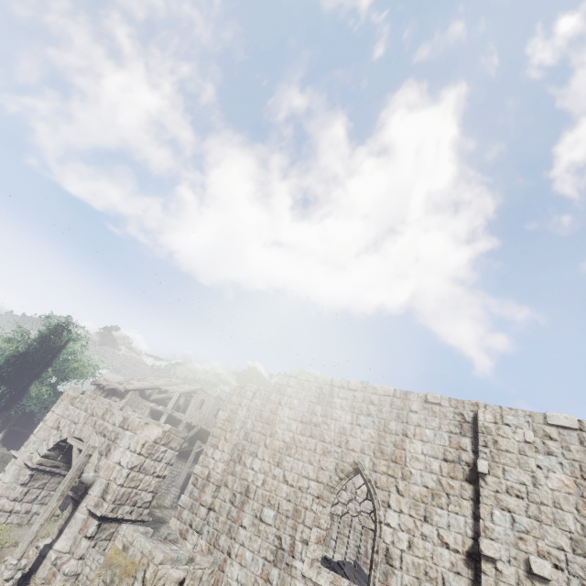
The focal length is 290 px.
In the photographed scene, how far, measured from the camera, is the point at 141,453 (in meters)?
13.2

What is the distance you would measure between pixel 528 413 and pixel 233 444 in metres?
10.2

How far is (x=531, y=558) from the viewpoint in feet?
22.0

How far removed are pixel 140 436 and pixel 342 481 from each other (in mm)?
9449

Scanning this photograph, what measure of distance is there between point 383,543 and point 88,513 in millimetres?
11648

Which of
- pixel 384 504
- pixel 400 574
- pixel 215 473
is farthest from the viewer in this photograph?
pixel 215 473

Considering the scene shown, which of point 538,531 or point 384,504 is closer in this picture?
point 538,531

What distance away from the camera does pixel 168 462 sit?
47.9 feet

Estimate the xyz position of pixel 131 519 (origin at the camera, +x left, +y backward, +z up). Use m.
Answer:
(7.06, -12.80, -9.90)

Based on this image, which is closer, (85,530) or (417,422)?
(417,422)

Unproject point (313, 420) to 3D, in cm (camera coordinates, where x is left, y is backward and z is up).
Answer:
(-79, -1130, -492)

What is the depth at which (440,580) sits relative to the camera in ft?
24.3

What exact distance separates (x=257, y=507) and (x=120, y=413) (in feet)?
28.9

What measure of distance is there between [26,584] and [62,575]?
1.09m

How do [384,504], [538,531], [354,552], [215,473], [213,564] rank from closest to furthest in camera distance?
[538,531] < [384,504] < [213,564] < [215,473] < [354,552]

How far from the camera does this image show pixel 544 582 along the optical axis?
6.52 meters

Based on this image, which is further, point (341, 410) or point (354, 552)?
point (354, 552)

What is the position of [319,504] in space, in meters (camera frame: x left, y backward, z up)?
(-0.85, -9.53, -6.87)

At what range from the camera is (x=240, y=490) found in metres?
10.8

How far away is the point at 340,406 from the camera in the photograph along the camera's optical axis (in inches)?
442

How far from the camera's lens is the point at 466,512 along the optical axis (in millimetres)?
7961

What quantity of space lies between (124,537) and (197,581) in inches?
101

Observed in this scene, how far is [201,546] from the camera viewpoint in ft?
33.2
